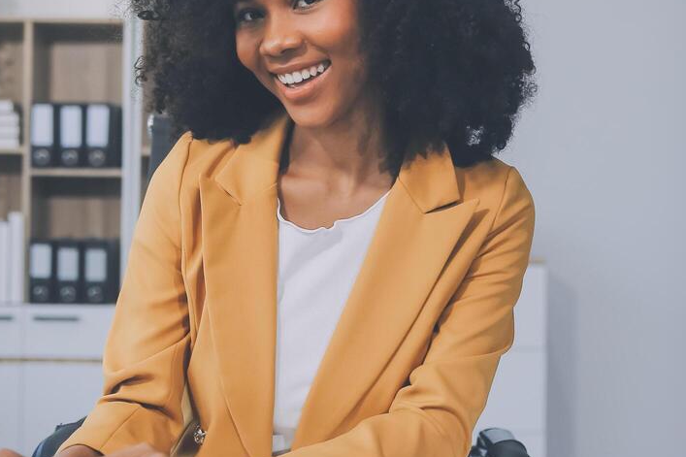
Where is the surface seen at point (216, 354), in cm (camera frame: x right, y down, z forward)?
(-16, 15, 138)

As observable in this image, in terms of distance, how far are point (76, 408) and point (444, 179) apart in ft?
7.33

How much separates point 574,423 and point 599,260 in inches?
21.9

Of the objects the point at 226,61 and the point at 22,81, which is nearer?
the point at 226,61

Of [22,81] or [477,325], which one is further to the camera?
[22,81]

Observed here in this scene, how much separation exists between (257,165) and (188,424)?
0.35 m

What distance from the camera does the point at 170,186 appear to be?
1.48m

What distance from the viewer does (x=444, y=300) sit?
1397mm

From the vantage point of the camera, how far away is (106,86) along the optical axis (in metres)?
3.71

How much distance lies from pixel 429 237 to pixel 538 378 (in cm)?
207

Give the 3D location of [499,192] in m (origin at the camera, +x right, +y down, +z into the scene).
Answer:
(0.20, -0.05, 1.46)

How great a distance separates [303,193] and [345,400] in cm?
32

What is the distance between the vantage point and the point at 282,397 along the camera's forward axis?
1438mm

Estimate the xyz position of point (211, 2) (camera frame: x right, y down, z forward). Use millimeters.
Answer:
(-189, -324, 1578)

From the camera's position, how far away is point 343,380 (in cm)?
137

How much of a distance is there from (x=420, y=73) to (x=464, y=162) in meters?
0.14

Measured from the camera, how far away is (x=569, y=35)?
3.78 m

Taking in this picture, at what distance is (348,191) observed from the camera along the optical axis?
5.10 ft

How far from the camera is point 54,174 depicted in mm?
3429

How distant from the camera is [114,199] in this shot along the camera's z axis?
370 cm
